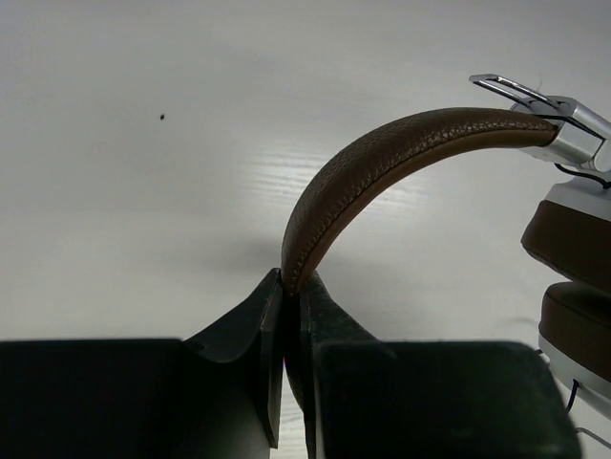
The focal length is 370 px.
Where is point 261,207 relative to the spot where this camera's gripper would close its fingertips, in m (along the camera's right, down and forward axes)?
(-0.033, -0.039, 0.161)

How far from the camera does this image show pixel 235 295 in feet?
0.992

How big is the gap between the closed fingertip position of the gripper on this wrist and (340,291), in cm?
18.1

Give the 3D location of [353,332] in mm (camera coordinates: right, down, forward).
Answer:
(10, 22, 84)

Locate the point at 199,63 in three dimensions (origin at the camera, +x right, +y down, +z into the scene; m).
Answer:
(-0.090, -0.140, 0.304)

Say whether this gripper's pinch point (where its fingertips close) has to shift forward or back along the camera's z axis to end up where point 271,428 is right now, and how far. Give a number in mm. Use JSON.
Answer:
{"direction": "back", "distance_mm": 64}

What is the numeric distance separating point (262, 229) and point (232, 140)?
0.253 feet

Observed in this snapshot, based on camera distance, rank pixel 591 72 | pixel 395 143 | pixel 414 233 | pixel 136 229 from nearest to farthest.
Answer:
pixel 395 143
pixel 136 229
pixel 414 233
pixel 591 72

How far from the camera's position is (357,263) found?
33.0 centimetres

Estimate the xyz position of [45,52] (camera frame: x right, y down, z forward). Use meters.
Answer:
(-0.196, -0.136, 0.276)

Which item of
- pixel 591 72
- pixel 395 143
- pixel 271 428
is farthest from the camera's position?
pixel 591 72

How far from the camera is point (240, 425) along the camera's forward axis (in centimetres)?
6.1

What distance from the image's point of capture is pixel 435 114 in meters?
0.116

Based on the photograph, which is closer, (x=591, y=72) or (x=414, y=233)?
(x=414, y=233)

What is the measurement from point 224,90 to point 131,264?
0.520ft

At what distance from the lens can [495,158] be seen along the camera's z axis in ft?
1.218

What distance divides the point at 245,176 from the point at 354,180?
0.689ft

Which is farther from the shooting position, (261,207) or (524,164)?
(524,164)

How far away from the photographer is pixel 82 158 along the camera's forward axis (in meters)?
0.279

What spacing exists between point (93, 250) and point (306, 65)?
0.232 metres

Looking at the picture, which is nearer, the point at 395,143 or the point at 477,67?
the point at 395,143

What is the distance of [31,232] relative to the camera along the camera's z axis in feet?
0.881

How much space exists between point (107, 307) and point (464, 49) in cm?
39.9

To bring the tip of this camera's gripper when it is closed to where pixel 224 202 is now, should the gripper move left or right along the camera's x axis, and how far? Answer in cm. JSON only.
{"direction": "left", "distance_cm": 6.2}

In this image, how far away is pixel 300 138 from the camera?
0.322 metres

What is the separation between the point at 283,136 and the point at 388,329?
0.633ft

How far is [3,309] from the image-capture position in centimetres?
26.2
